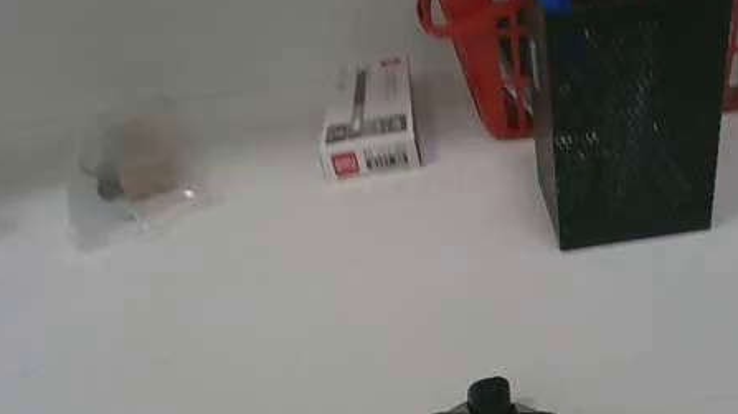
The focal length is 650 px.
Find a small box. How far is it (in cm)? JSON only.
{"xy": [372, 119], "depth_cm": 40.2}
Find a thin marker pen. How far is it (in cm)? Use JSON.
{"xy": [491, 408], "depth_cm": 19.6}
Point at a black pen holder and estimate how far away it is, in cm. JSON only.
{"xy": [629, 98], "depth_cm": 25.9}
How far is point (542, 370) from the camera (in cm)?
24.9
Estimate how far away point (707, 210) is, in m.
0.295
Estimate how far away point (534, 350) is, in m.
0.257
